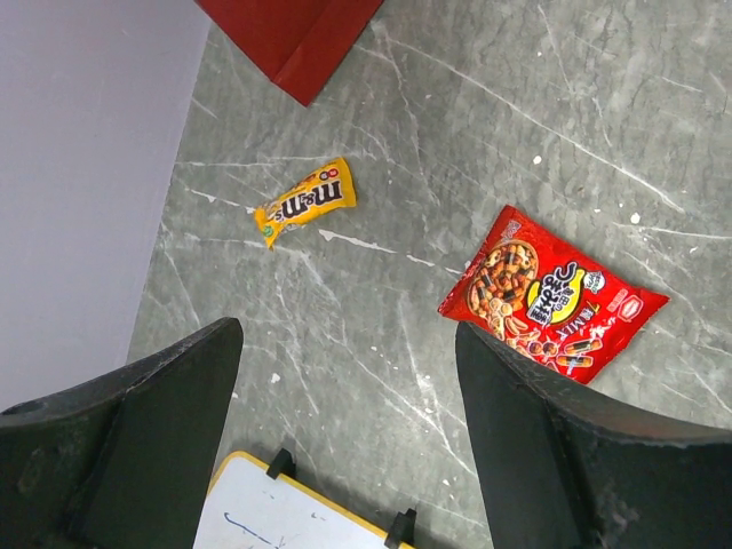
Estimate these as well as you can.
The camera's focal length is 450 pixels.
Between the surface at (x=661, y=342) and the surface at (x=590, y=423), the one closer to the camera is the surface at (x=590, y=423).
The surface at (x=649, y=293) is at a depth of 13.2 in.
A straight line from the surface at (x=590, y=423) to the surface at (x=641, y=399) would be 13.6 in long.
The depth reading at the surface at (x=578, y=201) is 15.0 in.
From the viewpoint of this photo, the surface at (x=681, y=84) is 13.8 in away.
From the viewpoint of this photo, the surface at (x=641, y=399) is 13.8 in away.
